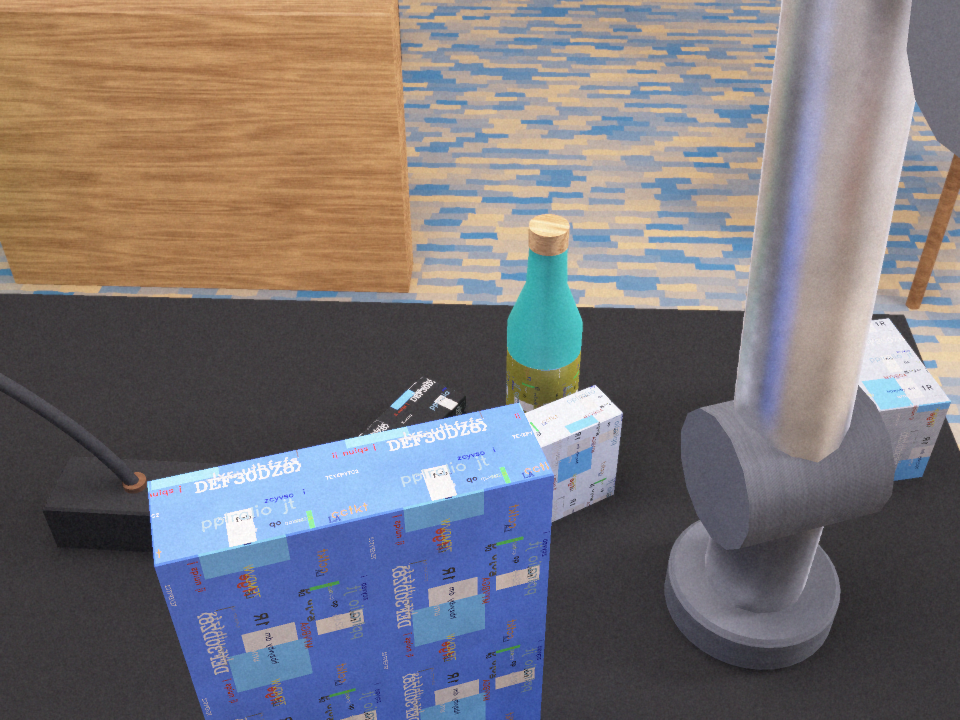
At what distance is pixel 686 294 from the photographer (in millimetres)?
2165

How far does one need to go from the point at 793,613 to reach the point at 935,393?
229 millimetres

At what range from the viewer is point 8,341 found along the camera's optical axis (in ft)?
3.436

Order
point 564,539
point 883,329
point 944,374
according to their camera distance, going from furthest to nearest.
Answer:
point 944,374
point 883,329
point 564,539

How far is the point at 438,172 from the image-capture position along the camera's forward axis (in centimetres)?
253.3

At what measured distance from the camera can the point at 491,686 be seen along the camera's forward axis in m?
0.607

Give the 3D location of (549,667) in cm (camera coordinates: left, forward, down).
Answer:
(-5.0, 76.5, 22.2)

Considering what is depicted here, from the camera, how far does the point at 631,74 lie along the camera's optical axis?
2915mm

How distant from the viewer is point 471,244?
2305mm

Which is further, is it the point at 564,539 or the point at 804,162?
the point at 564,539

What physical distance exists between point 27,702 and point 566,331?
473 mm

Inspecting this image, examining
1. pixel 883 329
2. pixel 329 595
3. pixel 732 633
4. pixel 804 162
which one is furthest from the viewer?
pixel 883 329

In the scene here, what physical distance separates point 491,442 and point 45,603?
0.469 meters

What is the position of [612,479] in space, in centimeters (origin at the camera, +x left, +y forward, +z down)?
(-10.9, 87.5, 9.9)

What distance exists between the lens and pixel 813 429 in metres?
0.646

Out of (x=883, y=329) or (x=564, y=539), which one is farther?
(x=883, y=329)

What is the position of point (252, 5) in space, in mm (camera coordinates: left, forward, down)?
(390, 1816, -607)

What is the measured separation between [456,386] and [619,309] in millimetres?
200

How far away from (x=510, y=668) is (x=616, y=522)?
28.6 centimetres

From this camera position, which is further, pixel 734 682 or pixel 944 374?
pixel 944 374

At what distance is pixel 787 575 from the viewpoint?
731 mm

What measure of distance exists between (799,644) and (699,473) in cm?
14.7

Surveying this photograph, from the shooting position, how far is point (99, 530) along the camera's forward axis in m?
0.831
